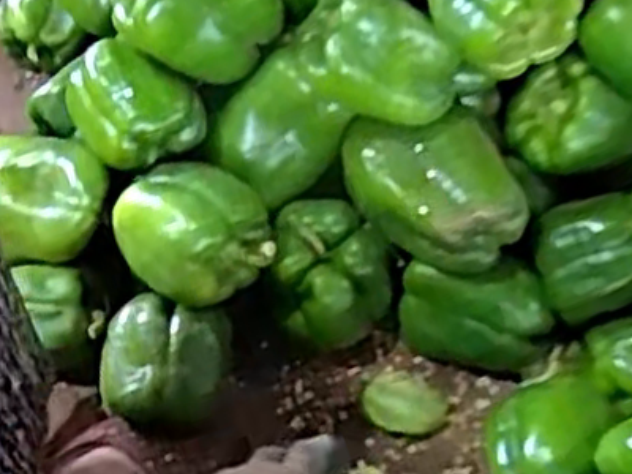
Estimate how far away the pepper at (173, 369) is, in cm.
65.3
